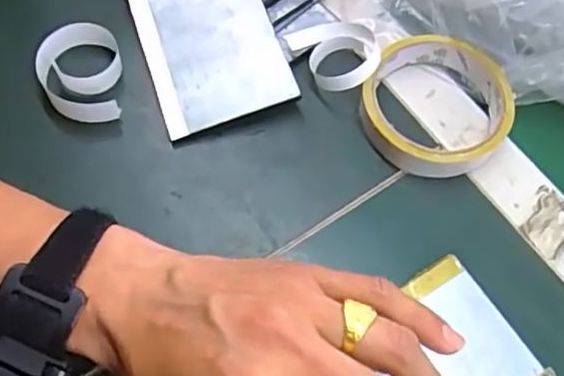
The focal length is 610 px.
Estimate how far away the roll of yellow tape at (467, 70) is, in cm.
38.1
